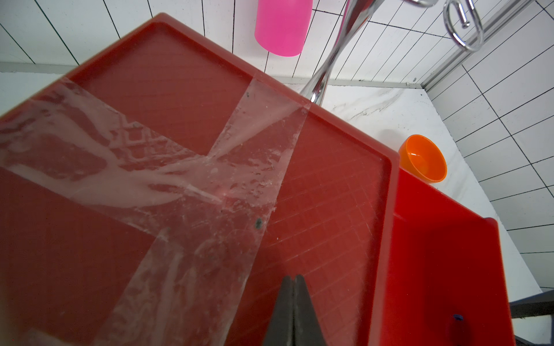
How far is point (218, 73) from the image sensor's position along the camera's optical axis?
0.136m

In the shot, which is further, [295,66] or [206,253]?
[295,66]

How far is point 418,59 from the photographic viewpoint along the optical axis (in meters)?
0.591

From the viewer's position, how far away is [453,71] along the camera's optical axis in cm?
63.9

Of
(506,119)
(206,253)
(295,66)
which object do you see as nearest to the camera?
(206,253)

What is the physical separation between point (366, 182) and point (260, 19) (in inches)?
11.82

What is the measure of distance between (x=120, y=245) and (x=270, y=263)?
0.226ft

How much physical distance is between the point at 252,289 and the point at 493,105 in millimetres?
816

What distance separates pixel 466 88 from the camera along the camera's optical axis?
1.995 ft

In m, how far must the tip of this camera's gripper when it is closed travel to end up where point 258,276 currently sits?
0.011

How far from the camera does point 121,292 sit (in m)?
0.080

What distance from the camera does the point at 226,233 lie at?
0.318 ft

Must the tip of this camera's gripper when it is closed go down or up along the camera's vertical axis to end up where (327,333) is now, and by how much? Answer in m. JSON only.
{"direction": "down", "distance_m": 0.020}

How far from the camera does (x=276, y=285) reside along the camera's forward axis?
0.094 metres

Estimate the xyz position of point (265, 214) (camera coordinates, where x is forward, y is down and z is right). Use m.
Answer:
(0.105, 0.021, -0.008)

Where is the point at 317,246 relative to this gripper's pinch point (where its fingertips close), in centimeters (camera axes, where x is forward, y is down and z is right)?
(1.0, -1.3, 2.0)

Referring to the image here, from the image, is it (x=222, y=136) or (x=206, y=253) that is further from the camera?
(x=222, y=136)

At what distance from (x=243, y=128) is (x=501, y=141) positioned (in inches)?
30.48

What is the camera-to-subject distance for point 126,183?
95mm

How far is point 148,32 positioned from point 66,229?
0.417ft

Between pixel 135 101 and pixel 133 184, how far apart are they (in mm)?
50

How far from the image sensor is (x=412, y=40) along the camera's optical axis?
52.2 cm

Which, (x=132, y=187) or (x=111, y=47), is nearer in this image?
(x=132, y=187)

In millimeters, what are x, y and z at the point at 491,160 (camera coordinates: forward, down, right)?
(559, -35, 618)

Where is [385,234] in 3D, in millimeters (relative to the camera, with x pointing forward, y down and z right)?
(115, 34, 63)

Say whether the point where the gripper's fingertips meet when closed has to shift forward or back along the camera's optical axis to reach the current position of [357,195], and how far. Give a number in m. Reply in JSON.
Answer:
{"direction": "forward", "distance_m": 0.029}

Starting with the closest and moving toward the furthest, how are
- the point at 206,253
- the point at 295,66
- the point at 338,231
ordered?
the point at 206,253 < the point at 338,231 < the point at 295,66
